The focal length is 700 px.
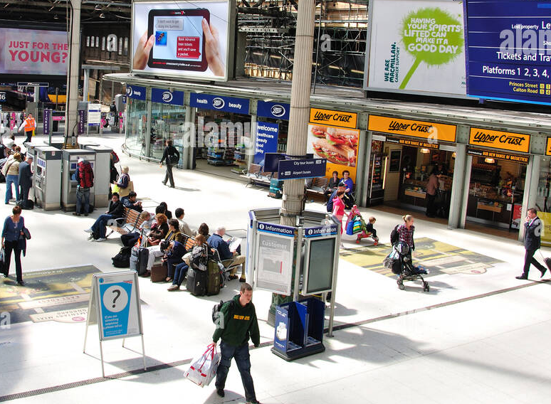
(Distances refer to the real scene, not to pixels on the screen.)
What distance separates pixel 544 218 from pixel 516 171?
242cm

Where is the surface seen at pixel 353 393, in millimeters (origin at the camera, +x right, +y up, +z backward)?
(995, -2473, -9333)

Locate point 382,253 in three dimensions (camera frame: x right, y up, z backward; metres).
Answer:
(2.52, -1.22, -17.05)

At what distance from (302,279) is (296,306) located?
36.3 inches

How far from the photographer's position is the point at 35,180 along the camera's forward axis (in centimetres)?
1886

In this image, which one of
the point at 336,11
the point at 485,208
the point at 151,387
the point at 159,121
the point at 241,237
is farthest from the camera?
the point at 336,11

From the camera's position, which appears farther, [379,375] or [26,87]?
[26,87]

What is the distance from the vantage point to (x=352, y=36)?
133 ft

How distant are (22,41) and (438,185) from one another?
75.5 ft

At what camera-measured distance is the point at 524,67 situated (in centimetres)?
1266

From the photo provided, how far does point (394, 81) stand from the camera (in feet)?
74.6

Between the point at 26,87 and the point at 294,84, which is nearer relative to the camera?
the point at 294,84

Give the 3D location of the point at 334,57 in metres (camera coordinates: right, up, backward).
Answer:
(3.48, 8.49, -41.53)

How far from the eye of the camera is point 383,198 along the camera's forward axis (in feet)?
76.7

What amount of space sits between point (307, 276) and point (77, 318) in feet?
12.2

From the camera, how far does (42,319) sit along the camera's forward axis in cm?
1092

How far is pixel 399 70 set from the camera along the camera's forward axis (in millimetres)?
22555

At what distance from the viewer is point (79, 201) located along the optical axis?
59.1 feet

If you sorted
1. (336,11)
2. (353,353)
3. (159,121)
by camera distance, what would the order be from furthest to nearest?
1. (336,11)
2. (159,121)
3. (353,353)

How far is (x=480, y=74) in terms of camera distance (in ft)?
44.0

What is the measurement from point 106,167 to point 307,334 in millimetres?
10274

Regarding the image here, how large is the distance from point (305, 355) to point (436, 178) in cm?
1223
